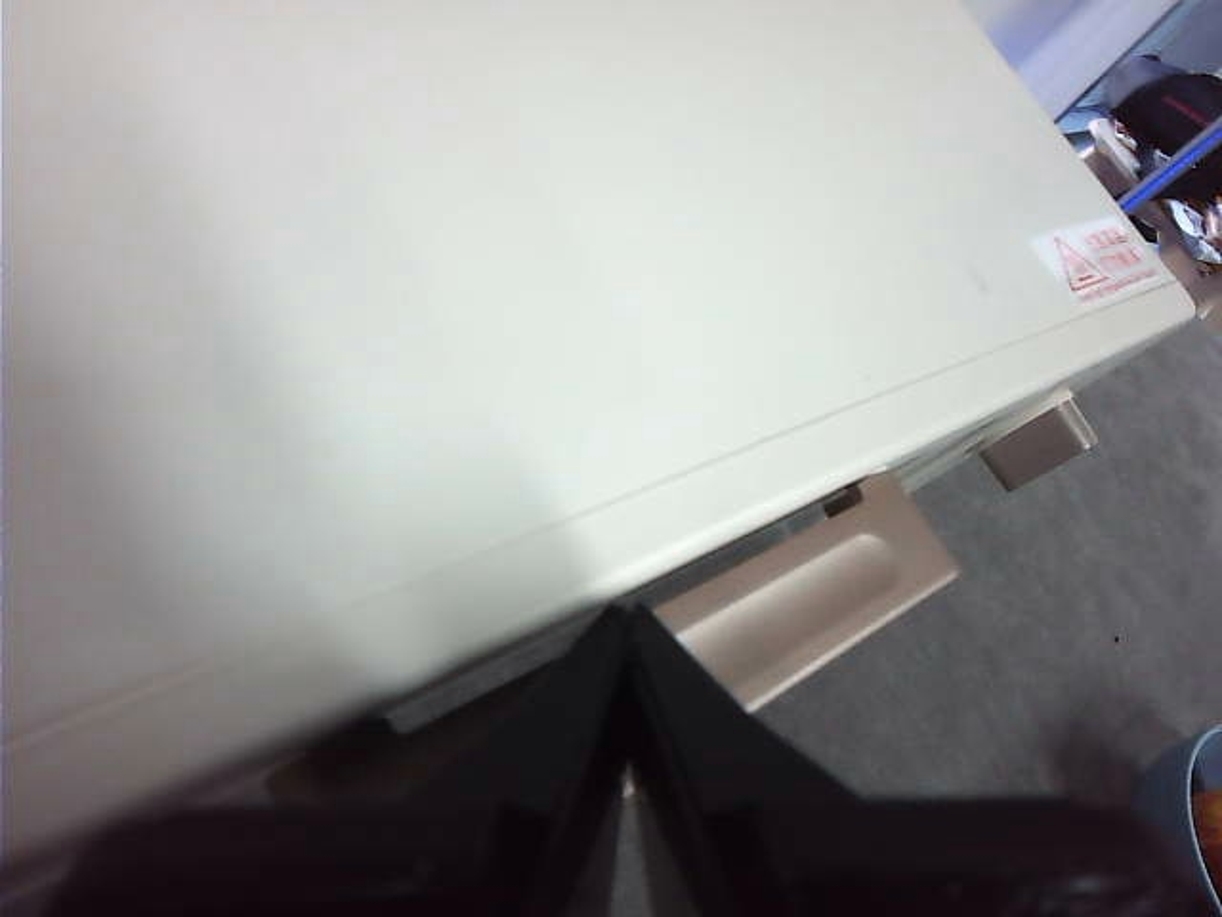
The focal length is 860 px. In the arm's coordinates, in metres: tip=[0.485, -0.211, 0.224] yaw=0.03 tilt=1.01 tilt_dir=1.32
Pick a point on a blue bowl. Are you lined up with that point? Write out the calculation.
Blue bowl: pixel (1165, 791)
Where the gripper would land if lowered straight down: (617, 680)
Error right in the picture ≈ 0.341 m
Error up in the picture ≈ 0.048 m (as if seen from straight overhead; perspective puts the point's pixel below the landing spot)
Picture right, in the arm's axes = (cos(yaw), sin(yaw)) = (cos(0.03), sin(0.03)) = (1.000, 0.030)
Picture up, in the arm's axes = (-sin(yaw), cos(yaw)) = (-0.030, 1.000)
Move = error right × picture right + error up × picture up = 0.341 × (1.000, 0.030) + 0.048 × (-0.030, 1.000) = (0.340, 0.058) m
Goal = tip + move = (0.485, -0.211) + (0.340, 0.058) = (0.825, -0.153) m
Distance to move = √(0.340² + 0.058²) = 0.345 m
Lined up (within 0.02 m)? 0.345 ≥ 0.02, so no
